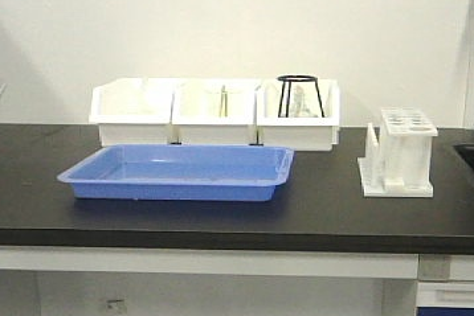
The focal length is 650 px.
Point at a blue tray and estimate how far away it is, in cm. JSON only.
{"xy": [265, 171], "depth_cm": 108.9}
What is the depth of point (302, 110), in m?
1.282
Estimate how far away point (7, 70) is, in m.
1.495
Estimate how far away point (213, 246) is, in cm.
79.9
